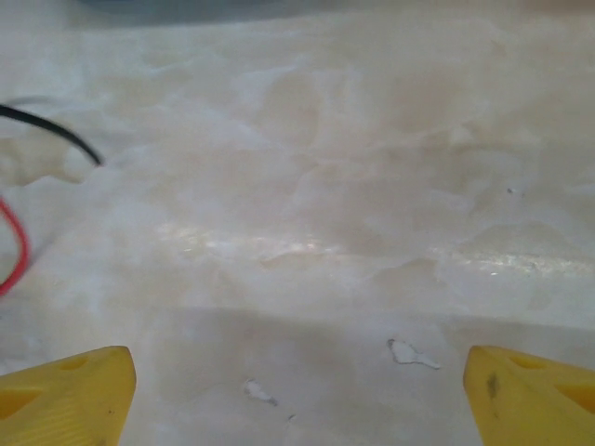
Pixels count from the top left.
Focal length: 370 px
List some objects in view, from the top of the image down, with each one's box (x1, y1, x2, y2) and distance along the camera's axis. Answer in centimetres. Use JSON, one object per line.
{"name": "black wire", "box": [0, 104, 103, 165], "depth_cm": 15.1}
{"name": "red wire", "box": [0, 197, 30, 295], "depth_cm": 14.8}

